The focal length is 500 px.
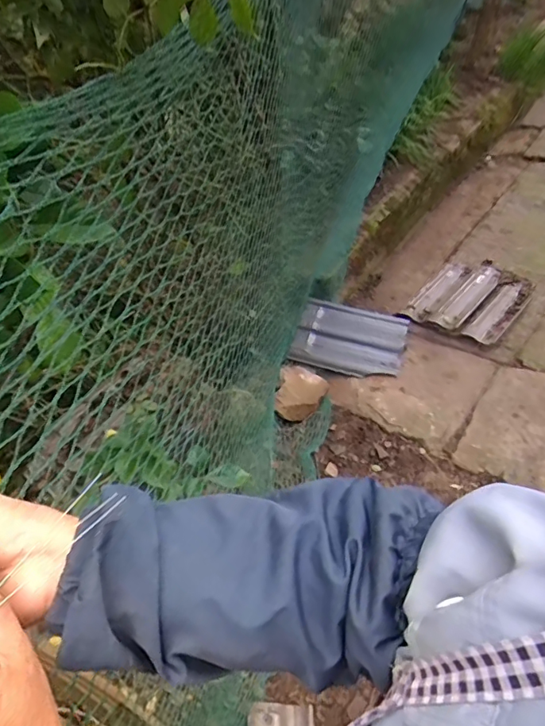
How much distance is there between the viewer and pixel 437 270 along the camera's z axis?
7.631ft

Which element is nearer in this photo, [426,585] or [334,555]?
[426,585]

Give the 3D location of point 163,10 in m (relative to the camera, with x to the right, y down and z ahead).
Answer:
(-0.093, -0.301, 0.429)

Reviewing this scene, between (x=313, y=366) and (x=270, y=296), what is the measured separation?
0.31 meters

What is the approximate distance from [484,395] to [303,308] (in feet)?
2.36

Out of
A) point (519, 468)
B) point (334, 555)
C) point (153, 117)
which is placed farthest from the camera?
point (519, 468)

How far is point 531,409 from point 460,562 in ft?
5.27

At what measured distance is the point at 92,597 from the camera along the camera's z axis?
0.26 meters

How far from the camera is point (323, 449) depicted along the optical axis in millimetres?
1614

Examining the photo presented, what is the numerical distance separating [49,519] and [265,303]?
1.48 meters

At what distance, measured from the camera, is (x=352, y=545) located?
0.30 metres

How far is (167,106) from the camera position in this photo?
19.65 inches

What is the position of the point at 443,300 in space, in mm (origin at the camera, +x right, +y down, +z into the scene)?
(709, -258, 2080)

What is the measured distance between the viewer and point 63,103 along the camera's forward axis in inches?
14.26

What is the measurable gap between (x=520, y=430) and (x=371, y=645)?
148.5 cm

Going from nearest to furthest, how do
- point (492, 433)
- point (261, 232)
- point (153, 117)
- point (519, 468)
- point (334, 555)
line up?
point (334, 555)
point (153, 117)
point (261, 232)
point (519, 468)
point (492, 433)

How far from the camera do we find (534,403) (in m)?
1.69

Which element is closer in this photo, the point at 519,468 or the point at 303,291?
the point at 519,468

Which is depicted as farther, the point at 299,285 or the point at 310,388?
the point at 299,285

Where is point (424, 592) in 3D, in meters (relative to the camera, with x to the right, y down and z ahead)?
(0.080, 0.120, 0.262)

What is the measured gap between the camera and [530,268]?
2.18m

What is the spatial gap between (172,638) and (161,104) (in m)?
0.46

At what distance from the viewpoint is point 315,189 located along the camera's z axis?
2220 millimetres
